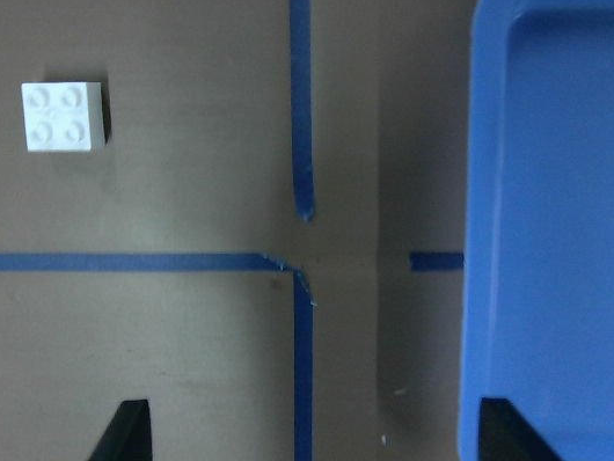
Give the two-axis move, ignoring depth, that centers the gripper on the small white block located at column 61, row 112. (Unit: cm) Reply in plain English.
Needs 11.5 cm left and 9.4 cm up to point at the small white block located at column 61, row 112.
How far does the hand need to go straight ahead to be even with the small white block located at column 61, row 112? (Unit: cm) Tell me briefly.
About 10.6 cm along the axis.
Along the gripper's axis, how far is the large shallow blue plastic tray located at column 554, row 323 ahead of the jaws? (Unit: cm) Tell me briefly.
Estimated 12.2 cm.
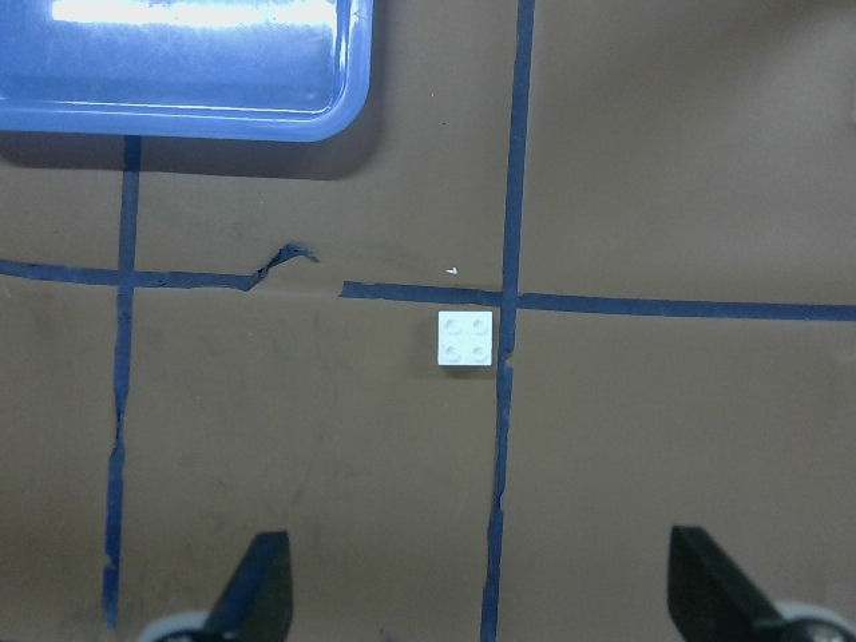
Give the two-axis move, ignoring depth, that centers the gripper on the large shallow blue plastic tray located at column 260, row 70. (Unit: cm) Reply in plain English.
Needs 11.8 cm left and 18.7 cm up to point at the large shallow blue plastic tray located at column 260, row 70.
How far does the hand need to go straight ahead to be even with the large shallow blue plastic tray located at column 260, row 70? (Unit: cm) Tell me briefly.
About 24.5 cm along the axis.
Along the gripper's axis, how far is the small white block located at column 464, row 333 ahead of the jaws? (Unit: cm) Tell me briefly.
Estimated 20.9 cm.
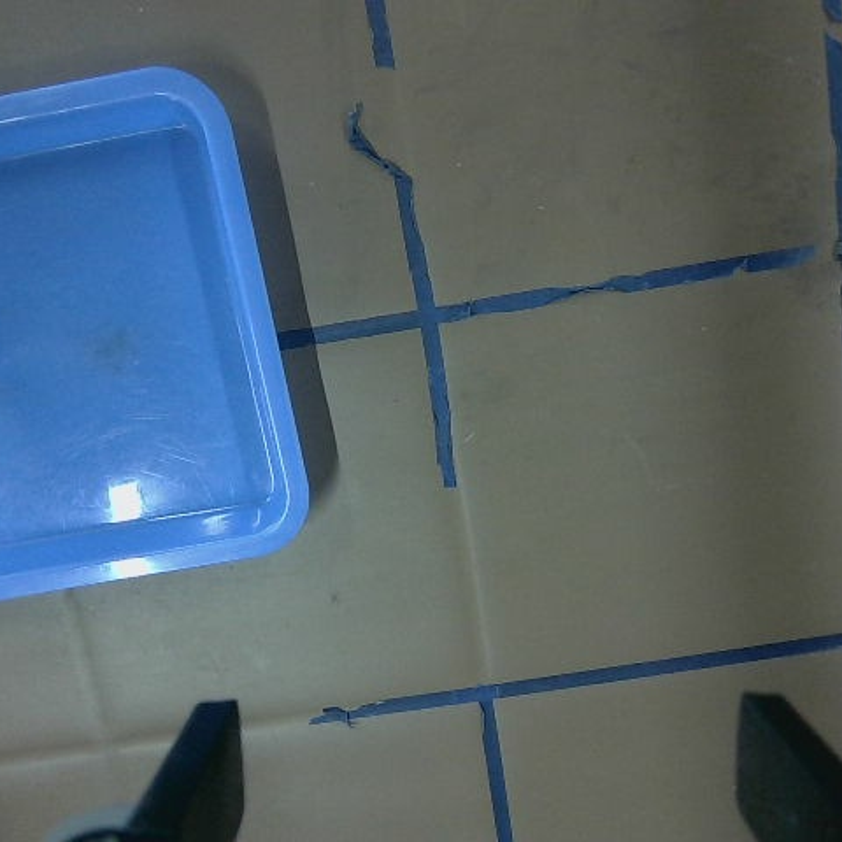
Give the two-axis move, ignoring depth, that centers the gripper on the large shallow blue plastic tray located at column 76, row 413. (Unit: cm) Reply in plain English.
Needs 21.6 cm left and 2.7 cm up to point at the large shallow blue plastic tray located at column 76, row 413.
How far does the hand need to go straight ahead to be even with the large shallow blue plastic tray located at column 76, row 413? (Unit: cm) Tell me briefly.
About 31.9 cm along the axis.
